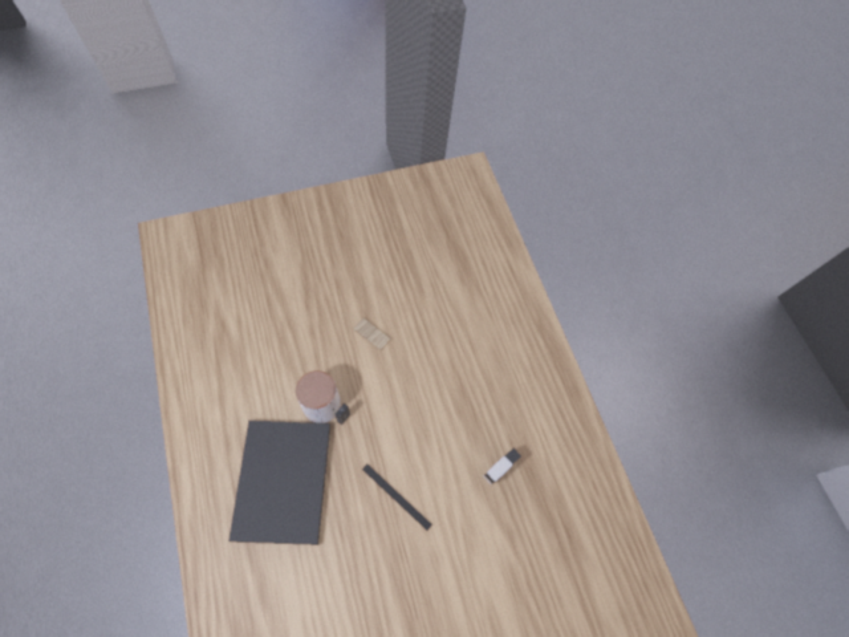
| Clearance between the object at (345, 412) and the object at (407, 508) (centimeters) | 9 |
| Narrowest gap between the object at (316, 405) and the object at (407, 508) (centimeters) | 11 |
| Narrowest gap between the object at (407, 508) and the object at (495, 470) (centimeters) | 13 |
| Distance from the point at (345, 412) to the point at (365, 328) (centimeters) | 20 |
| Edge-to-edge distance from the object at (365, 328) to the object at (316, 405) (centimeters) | 13 |
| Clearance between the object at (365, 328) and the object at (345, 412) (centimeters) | 15 |
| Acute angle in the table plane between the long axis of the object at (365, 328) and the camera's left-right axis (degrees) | 39 |
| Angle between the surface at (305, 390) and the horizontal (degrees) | 1 |
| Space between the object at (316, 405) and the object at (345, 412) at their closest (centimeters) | 1 |
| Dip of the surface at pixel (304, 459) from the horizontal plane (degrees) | 0 |
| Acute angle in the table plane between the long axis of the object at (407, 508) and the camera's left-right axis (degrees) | 41 |
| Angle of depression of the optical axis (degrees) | 65 |
